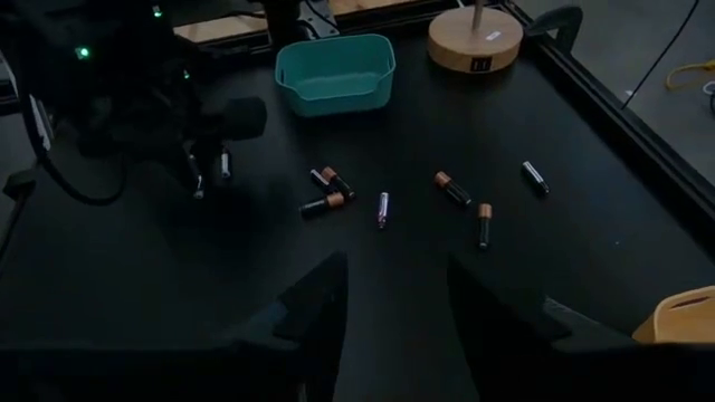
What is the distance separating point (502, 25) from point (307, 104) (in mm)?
326

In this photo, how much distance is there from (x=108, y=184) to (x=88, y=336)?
19.9cm

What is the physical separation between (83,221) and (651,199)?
0.642 metres

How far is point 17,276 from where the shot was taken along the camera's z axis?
0.383 metres

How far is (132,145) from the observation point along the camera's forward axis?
31.8 cm

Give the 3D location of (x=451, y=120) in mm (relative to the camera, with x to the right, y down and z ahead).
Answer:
(121, -110, 483)

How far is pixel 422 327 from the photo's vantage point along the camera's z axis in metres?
0.325

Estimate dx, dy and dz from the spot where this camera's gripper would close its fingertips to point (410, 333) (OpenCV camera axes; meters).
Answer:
(0.033, 0.097, 0.213)

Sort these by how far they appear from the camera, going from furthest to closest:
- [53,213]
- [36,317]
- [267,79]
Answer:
[267,79]
[53,213]
[36,317]

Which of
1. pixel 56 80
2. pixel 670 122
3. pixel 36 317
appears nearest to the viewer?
pixel 56 80

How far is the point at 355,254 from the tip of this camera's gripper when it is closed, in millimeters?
266

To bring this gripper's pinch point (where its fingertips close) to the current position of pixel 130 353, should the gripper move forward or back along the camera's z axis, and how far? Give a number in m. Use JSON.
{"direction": "back", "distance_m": 0.074}

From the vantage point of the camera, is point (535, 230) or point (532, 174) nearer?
point (535, 230)

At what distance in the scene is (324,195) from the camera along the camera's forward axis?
1.379 feet

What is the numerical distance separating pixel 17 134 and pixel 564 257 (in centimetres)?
74.9

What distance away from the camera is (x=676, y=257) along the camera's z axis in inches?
13.66

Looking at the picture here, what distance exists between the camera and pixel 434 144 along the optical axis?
1.504 feet

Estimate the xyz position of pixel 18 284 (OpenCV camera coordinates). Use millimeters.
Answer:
(-361, 86, 378)

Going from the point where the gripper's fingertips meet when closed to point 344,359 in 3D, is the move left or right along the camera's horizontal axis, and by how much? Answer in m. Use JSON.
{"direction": "left", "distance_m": 0.025}

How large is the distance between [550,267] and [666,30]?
2561 millimetres

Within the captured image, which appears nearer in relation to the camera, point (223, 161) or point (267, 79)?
point (223, 161)

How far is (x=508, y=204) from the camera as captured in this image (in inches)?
15.61

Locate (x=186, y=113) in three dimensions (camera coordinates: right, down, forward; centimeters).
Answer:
(-16.5, -8.4, 34.0)

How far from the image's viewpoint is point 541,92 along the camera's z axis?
505 mm

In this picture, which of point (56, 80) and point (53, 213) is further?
point (53, 213)

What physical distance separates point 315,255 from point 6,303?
318mm

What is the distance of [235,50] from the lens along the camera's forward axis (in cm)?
58.9
